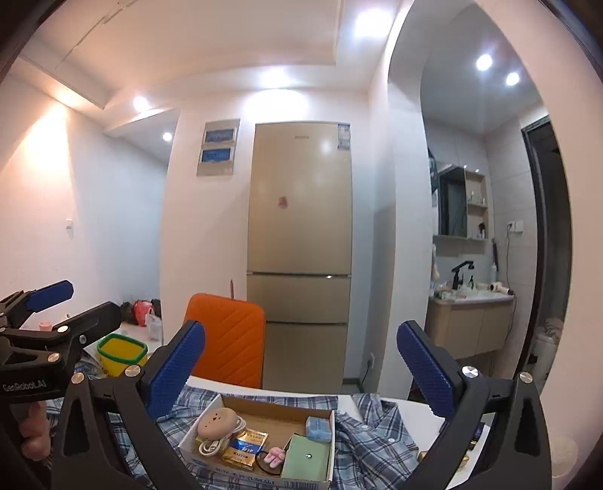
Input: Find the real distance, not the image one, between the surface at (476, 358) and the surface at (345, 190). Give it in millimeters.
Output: 1960 mm
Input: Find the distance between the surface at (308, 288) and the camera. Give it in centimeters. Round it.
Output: 111 cm
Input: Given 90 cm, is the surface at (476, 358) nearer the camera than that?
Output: No
